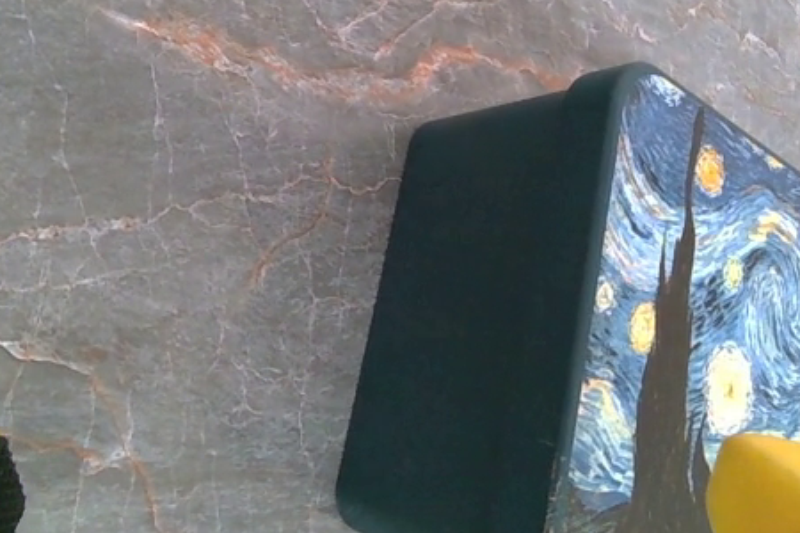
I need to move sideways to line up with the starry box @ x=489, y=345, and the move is 29 mm right.
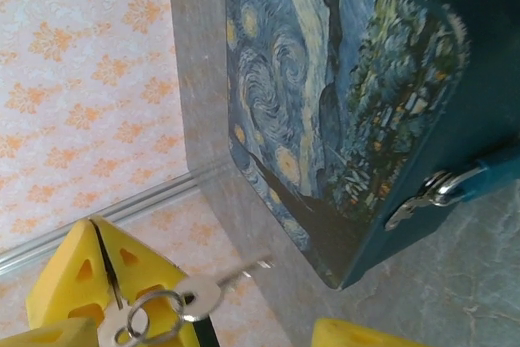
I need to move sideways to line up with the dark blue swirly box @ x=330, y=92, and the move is 49 mm right.
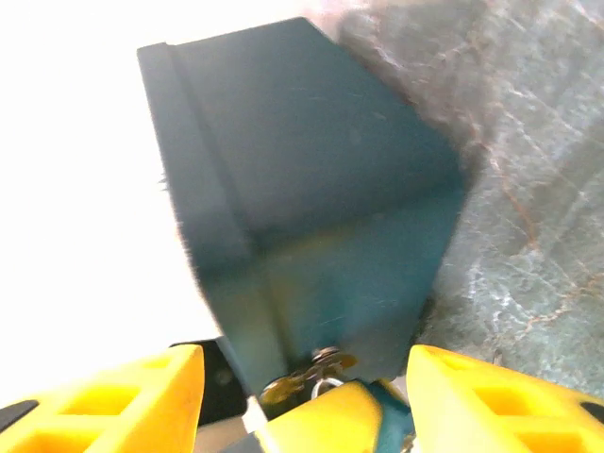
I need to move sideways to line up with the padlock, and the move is 28 mm right.
